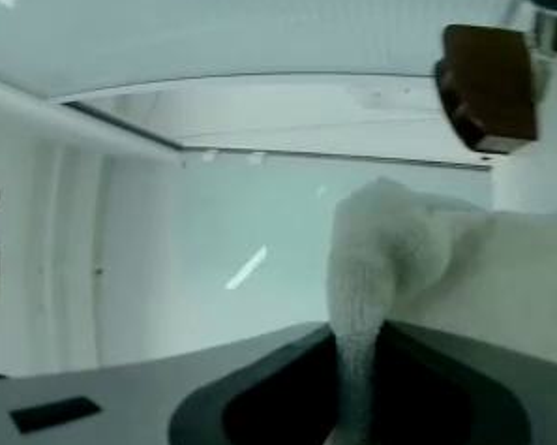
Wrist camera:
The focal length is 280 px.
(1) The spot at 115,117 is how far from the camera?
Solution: The estimated depth of the spot at 115,117 from the camera is 150.1 centimetres.
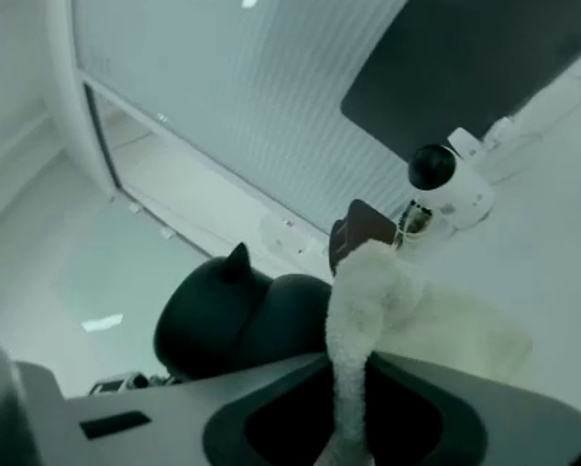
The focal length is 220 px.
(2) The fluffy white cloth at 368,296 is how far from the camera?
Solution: The estimated depth of the fluffy white cloth at 368,296 from the camera is 9.9 centimetres.
